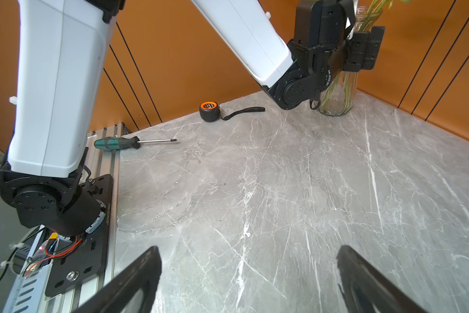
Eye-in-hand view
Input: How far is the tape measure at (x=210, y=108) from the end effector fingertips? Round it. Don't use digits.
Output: Forty-four centimetres
